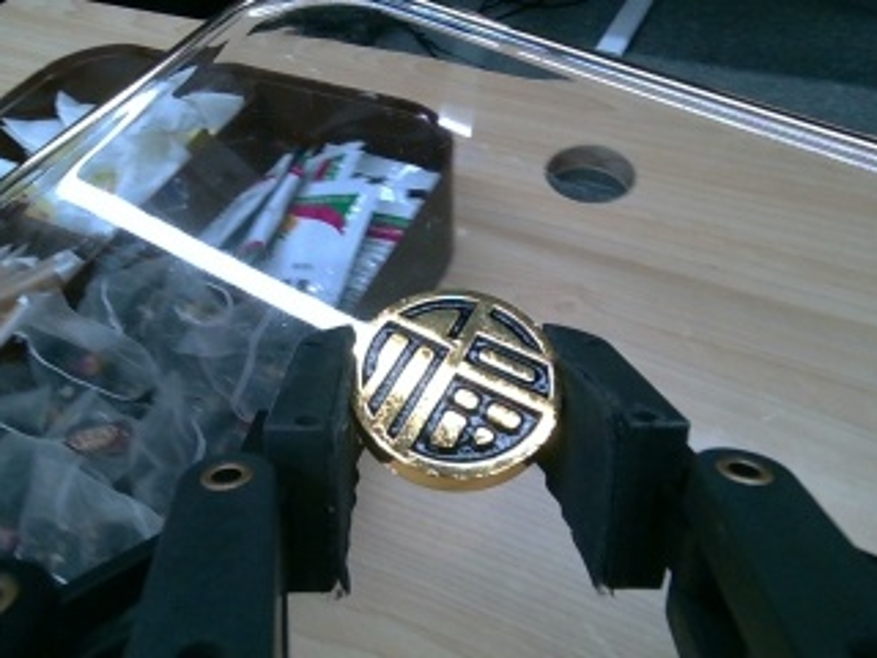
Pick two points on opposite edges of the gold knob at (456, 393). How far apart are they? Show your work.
Physical size ≈ 3.1 cm
Edge pixels: (456, 291), (456, 489)
Size in the image = 489 − 291 = 198 px
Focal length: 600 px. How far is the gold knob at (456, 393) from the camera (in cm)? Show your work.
Distance = focal length × physical size / size in the image = 600 × 3.1 / 198 = 9.4 cm
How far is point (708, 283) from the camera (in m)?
0.29
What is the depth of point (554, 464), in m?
0.09
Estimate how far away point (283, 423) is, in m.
0.07
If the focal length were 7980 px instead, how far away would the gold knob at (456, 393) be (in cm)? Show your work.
Distance = focal length × physical size / size in the image = 7980 × 3.1 / 198 = 124.9 cm
